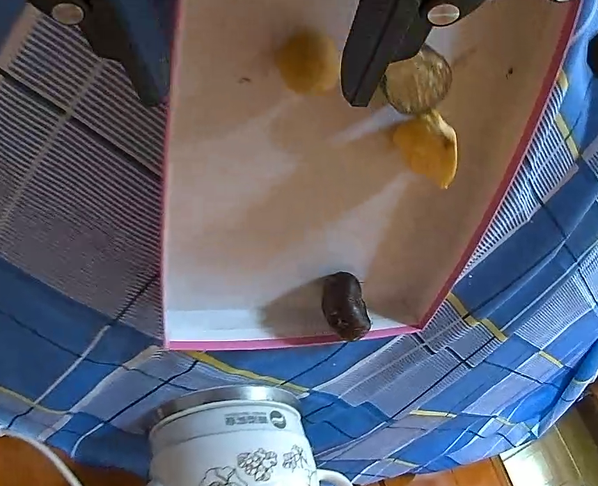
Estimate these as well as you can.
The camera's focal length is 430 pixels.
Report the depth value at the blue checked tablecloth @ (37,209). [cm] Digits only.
19.9
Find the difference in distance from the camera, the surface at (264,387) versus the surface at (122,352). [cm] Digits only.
8.2
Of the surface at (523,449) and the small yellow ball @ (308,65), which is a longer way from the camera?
surface at (523,449)
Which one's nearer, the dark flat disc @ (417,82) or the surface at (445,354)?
dark flat disc @ (417,82)
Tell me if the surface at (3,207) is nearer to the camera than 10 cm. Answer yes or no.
No
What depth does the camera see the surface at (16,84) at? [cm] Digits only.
15.3
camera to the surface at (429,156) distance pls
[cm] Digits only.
18.9
